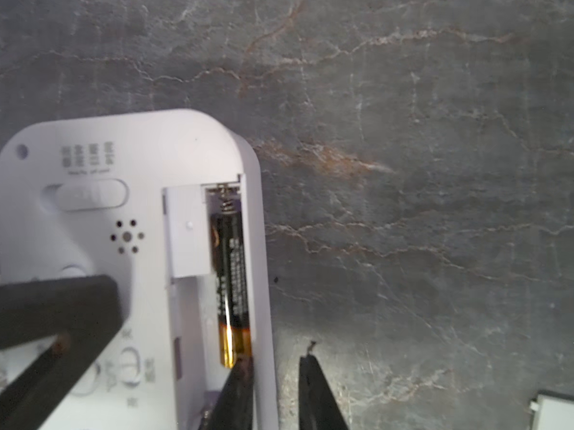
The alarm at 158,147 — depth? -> 0.087 m
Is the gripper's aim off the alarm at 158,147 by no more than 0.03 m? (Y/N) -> N
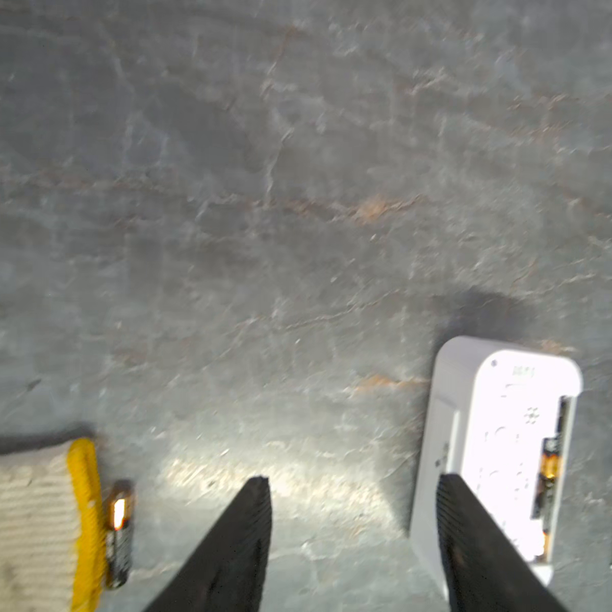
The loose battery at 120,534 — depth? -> 0.172 m
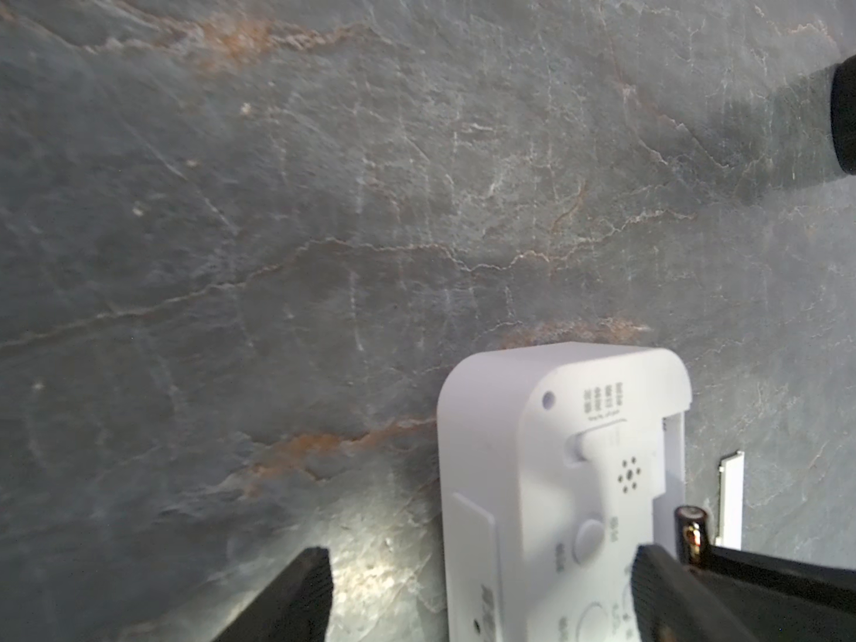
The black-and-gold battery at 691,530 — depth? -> 0.110 m
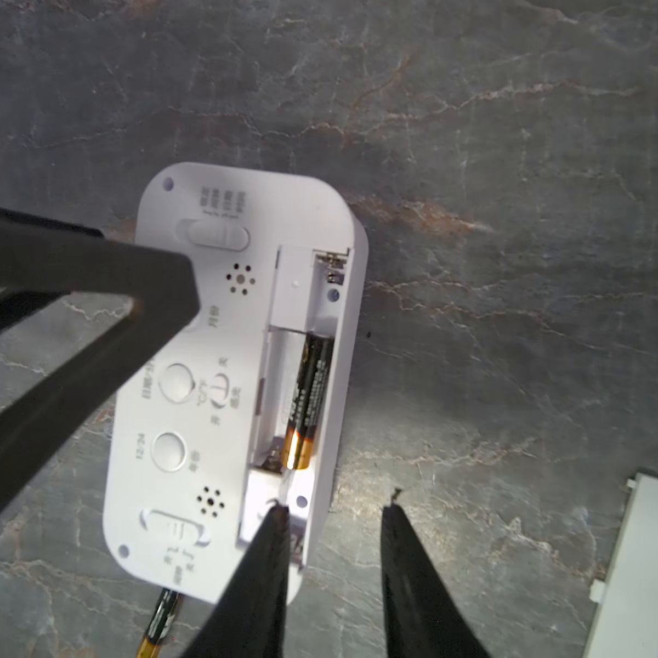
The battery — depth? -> 0.118 m
